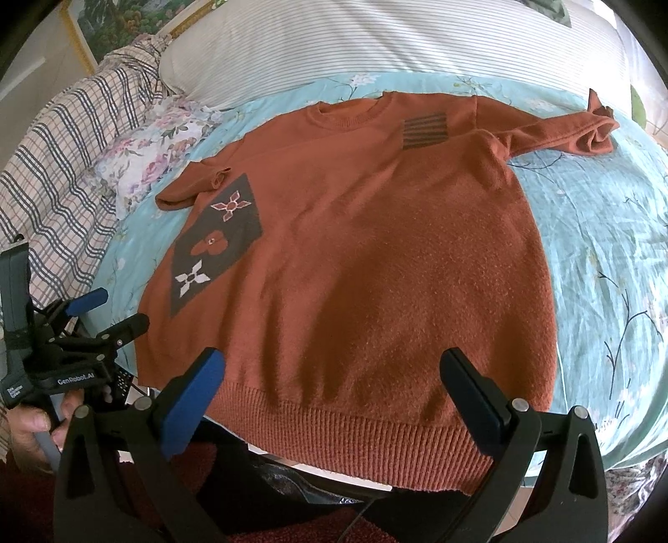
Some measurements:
Looking at this photo, is the surface at (524,178) farther from the camera than the surface at (404,402)? Answer yes or no.
yes

When you look at this photo, can you tell me which of the two, the surface at (158,376) or the surface at (202,253), is positioned farther away from the camera that took it? Answer in a sentence.
In this photo, of the surface at (158,376) and the surface at (202,253), the more distant one is the surface at (202,253).

Which is farther out, the surface at (527,146) or the surface at (358,455)? Answer in a sentence.
Of the surface at (527,146) and the surface at (358,455), the more distant from the viewpoint is the surface at (527,146).

How far does the camera sit from the surface at (533,306)? Tell me briefly.
The surface at (533,306) is at a depth of 13.3 cm.

